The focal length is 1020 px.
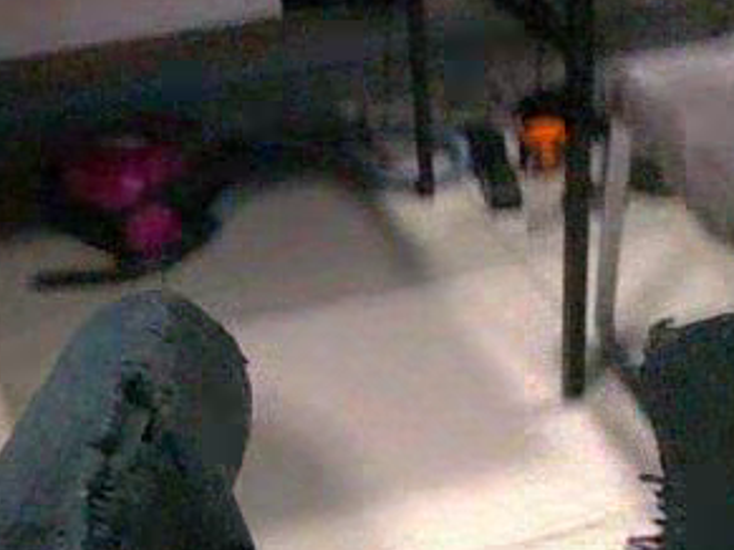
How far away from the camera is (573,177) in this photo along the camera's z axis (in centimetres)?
118.3

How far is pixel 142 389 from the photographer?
0.08 m

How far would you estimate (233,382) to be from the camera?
9.5cm

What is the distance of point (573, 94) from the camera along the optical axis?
112.4 centimetres

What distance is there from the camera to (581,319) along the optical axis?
1.28m
